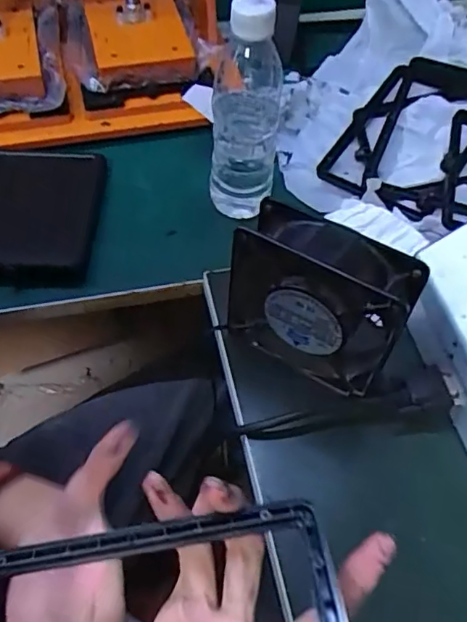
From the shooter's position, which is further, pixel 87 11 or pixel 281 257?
pixel 87 11

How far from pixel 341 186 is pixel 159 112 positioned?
20.5 cm

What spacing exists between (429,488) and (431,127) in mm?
362

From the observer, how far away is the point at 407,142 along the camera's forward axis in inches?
22.77

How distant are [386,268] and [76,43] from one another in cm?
46.2

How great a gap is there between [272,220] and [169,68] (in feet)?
1.042

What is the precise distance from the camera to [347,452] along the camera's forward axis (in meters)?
0.395

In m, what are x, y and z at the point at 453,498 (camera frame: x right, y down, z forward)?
(0.151, 0.129, 0.380)

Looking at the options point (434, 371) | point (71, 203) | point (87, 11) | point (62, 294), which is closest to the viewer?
point (434, 371)

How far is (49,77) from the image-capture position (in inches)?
22.74

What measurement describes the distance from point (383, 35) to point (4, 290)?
50.5 centimetres

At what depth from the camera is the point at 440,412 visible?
1.353 ft

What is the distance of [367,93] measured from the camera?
0.620 meters

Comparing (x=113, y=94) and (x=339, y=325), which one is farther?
(x=113, y=94)

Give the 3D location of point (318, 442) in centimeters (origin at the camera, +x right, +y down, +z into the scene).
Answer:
(6.1, 9.5, 39.8)

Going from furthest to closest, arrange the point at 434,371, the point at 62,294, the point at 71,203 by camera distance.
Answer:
1. the point at 71,203
2. the point at 62,294
3. the point at 434,371

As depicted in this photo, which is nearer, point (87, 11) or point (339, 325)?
point (339, 325)

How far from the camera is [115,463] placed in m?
0.299

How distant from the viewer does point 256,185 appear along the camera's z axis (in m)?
0.531

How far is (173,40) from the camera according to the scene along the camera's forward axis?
2.014 feet

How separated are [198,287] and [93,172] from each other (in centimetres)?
16.5

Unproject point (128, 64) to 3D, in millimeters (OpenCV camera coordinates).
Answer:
(-110, -255, 600)

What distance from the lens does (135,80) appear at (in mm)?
606
